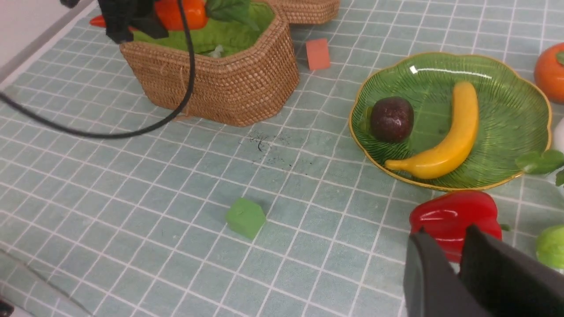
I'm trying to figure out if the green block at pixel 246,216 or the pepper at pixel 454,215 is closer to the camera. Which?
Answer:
The pepper.
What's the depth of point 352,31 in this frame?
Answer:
75 centimeters.
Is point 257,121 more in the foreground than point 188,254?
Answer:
No.
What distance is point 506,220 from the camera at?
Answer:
47 centimeters.
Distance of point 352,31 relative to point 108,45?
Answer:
53 centimeters.
